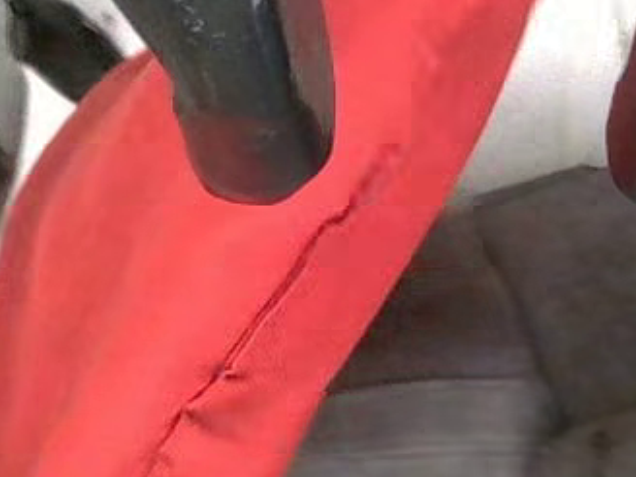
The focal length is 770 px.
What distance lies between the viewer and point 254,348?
18.7 cm

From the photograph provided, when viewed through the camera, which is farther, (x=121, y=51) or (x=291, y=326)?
(x=121, y=51)

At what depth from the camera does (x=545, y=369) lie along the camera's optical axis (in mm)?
448

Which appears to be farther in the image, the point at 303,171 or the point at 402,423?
the point at 402,423

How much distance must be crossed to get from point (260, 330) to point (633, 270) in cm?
40.0

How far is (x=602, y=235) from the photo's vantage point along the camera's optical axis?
57.9cm

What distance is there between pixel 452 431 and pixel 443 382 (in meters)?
0.03

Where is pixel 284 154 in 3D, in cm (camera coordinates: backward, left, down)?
(-8.5, 0.4, -0.9)

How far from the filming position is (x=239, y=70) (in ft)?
0.22

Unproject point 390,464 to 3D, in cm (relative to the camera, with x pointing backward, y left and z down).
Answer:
(-44.1, -4.2, 12.8)

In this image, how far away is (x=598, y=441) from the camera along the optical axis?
1.188 feet

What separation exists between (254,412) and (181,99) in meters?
0.13

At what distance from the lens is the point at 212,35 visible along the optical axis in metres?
0.06

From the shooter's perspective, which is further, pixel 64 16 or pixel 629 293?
pixel 64 16

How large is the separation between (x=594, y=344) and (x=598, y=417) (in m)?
0.07

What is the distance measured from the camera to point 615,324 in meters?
0.46

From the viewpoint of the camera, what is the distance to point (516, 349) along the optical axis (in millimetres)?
466
